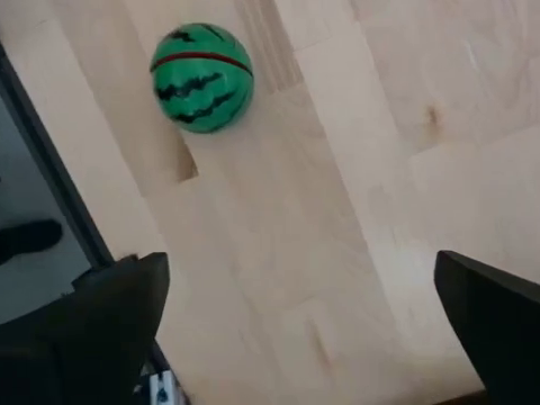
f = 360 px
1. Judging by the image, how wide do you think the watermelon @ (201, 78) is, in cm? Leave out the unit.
5.8
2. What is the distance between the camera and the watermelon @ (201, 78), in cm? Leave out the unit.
19.3
